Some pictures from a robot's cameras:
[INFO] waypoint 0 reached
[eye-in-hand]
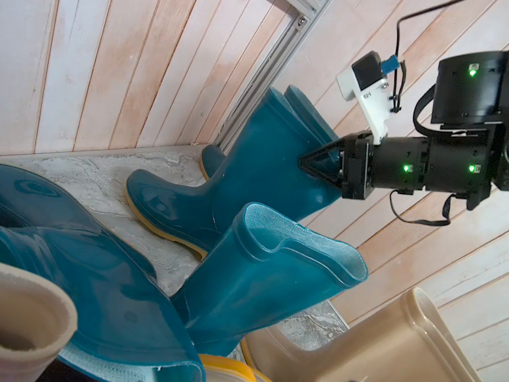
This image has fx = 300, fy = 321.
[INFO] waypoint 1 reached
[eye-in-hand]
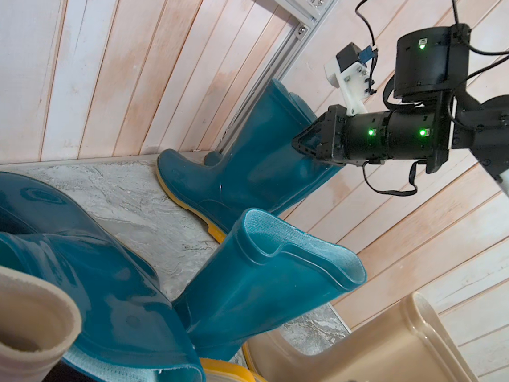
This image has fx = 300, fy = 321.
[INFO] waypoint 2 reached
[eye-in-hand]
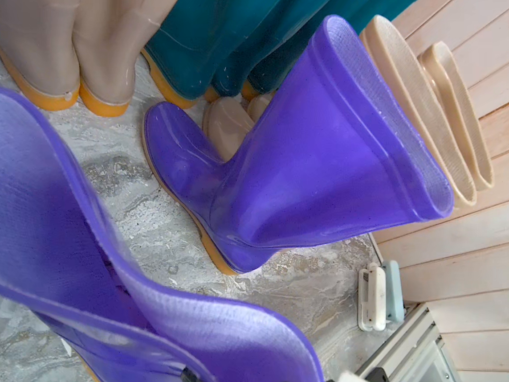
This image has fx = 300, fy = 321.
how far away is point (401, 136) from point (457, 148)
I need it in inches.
3.5 inches.
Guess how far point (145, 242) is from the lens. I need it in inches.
13.9 inches.
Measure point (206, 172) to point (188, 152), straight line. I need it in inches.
1.4 inches.
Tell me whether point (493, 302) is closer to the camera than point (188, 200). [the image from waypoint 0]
No.
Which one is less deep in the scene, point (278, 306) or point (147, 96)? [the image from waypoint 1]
Point (278, 306).
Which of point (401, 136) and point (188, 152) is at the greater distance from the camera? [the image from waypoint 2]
Point (188, 152).
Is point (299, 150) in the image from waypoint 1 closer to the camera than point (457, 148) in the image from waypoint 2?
No.
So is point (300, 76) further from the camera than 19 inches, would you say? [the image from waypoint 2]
No.
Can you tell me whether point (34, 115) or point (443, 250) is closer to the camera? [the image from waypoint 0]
Point (34, 115).
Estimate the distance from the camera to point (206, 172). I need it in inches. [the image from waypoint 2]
14.1 inches.
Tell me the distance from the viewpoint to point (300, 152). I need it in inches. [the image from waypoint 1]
18.6 inches.
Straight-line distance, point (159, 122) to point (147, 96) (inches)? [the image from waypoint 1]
2.8 inches.
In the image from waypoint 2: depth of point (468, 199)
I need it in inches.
10.3 inches.
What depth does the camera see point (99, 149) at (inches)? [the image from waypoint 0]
22.0 inches.
